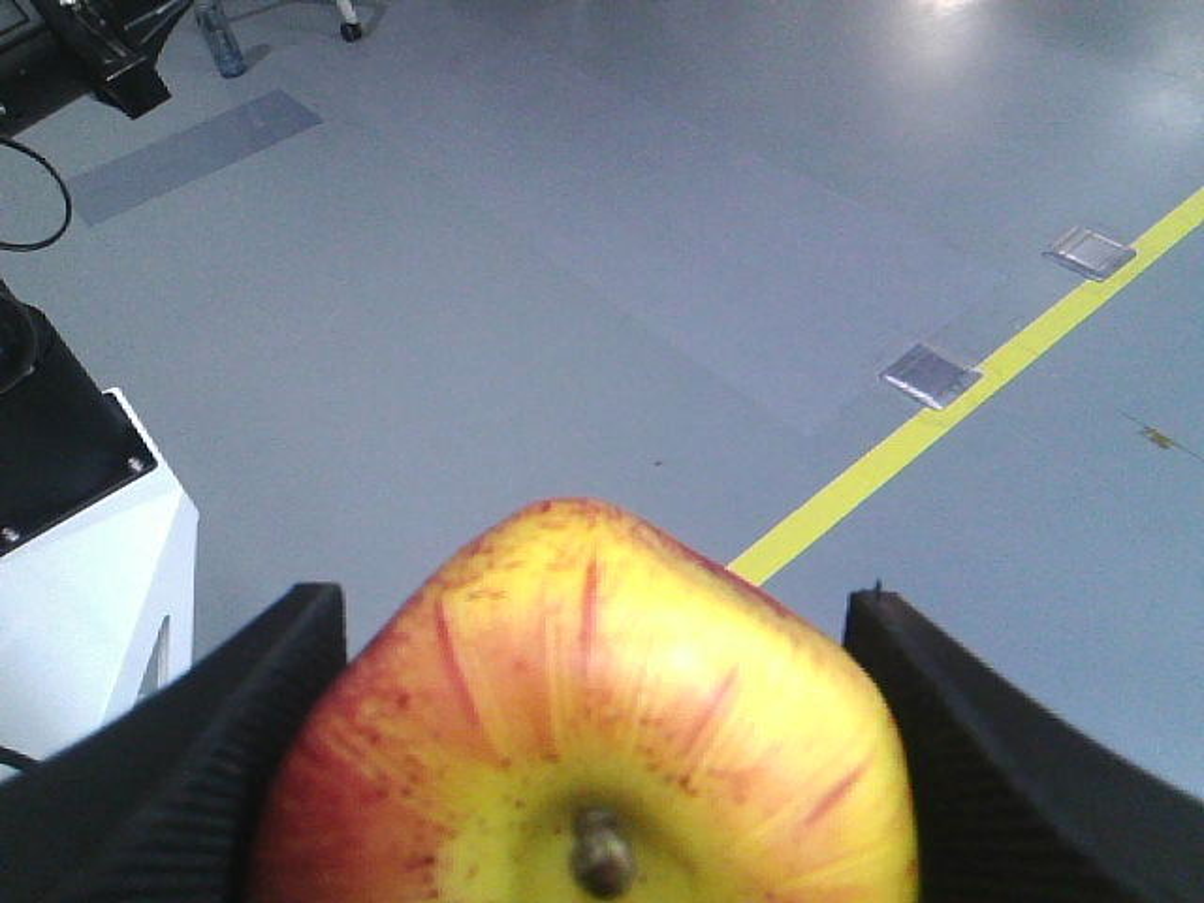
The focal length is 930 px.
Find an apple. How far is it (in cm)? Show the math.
Position in the image: (587, 719)
Endpoints: (320, 700), (881, 700)
Size in the image = 881 − 320 = 561 px
Real size ≈ 5.8 cm
Distance from the camera = focal length × real size ÷ size in the image = 930 × 5.8 ÷ 561 = 9.6 cm
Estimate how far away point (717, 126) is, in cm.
216.6
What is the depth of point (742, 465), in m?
1.468
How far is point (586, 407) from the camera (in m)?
1.591
